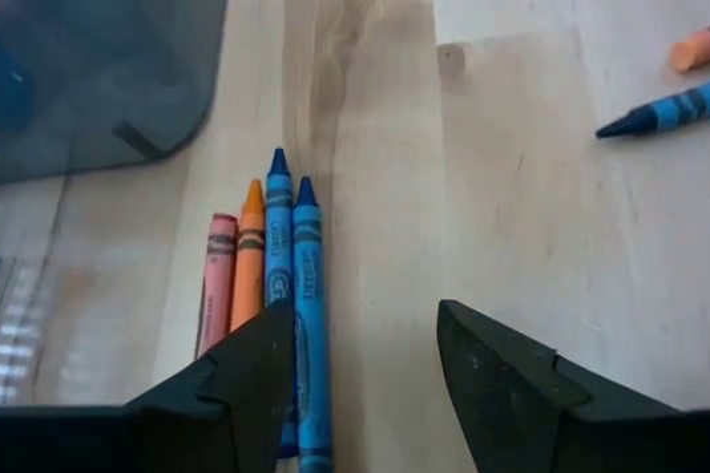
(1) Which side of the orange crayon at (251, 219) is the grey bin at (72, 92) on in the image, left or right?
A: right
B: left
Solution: B: left
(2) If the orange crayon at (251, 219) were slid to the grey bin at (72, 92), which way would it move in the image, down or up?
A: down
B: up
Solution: B: up
